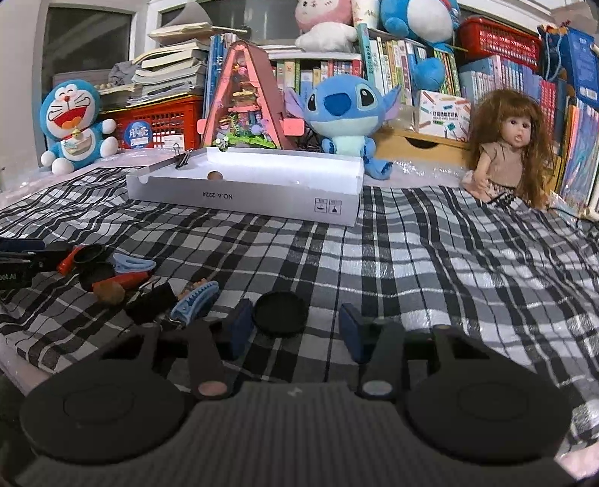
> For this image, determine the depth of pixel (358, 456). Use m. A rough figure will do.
0.04 m or so.
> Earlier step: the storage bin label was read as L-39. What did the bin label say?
L-39
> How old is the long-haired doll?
Can't tell from the photo.
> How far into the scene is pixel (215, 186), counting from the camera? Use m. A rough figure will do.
Looks like 0.29 m.
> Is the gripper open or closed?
The gripper is open, with a gap between its two jaws.
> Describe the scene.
A black gripper faces a surface covered with a black and white plaid cloth, with a shallow white box farther back and a few small items on the left. Behind the box are plush toys, a long-haired doll, a pink triangular toy and many books. Red baskets and windows are visible in the background.
